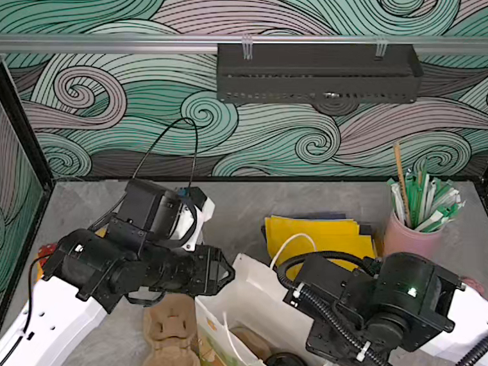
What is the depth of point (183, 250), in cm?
61.6
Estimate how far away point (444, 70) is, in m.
1.035
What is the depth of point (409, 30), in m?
0.966
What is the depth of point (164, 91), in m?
1.090
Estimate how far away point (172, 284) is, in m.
0.599
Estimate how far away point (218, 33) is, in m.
0.969
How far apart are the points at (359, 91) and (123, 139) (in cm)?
59.0
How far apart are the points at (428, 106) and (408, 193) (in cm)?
27.5
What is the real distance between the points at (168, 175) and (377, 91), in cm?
58.1
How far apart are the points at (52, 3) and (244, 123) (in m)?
0.477
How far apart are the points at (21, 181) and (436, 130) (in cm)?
104.1
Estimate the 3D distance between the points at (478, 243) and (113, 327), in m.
0.854
